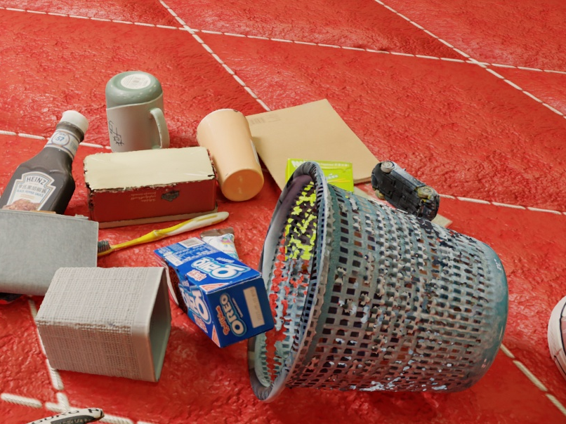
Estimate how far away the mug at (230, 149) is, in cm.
89.0
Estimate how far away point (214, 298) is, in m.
0.618
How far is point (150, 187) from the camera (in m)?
0.799
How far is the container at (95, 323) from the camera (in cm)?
65.0
